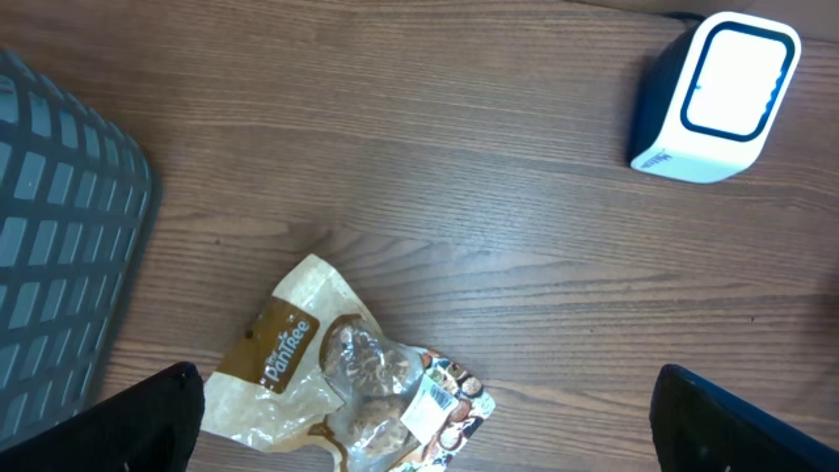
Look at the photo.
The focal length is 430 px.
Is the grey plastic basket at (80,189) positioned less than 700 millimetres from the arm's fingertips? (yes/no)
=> Yes
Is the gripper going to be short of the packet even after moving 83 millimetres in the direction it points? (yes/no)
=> Yes
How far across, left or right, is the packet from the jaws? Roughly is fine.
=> Left: 86 millimetres
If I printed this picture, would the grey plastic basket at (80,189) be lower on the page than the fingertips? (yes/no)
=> No
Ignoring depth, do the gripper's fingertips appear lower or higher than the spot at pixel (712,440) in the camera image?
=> Higher
